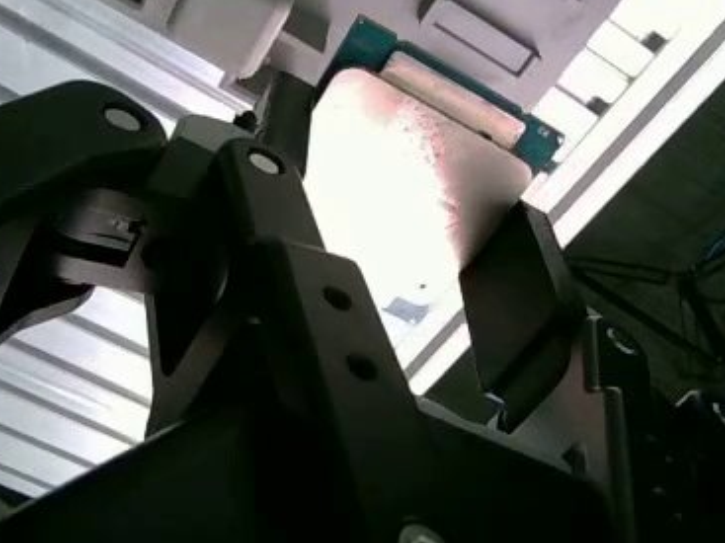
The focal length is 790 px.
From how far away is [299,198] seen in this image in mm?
108

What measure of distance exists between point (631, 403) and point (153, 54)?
1.080 feet

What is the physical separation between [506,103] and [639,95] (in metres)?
0.27

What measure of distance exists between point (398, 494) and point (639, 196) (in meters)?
1.39

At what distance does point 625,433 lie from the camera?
9.7 centimetres

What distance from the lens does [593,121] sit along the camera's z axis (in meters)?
0.39

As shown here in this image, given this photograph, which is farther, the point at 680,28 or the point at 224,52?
the point at 680,28

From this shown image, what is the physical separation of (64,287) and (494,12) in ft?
0.96

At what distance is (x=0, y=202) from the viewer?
0.274 ft

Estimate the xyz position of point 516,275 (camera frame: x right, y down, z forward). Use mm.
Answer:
(28, 1, 145)

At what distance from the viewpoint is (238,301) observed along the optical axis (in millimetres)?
93

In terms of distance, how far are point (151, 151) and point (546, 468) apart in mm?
65

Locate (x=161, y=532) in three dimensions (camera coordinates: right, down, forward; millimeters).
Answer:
(-17, 22, 66)

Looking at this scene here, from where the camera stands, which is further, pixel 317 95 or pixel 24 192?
pixel 317 95

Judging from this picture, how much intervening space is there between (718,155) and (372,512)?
140.3cm

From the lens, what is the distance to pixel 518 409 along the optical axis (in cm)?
13.1

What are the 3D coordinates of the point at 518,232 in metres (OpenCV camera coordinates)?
(0.030, -0.008, 0.150)

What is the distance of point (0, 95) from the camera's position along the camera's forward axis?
390 mm

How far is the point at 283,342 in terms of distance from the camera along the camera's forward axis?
8.3cm

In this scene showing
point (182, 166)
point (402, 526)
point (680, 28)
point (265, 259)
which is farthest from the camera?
point (680, 28)

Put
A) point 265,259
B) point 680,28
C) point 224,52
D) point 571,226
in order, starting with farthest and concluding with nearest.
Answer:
point 571,226 → point 680,28 → point 224,52 → point 265,259

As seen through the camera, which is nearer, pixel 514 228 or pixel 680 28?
pixel 514 228

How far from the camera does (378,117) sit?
14.0cm
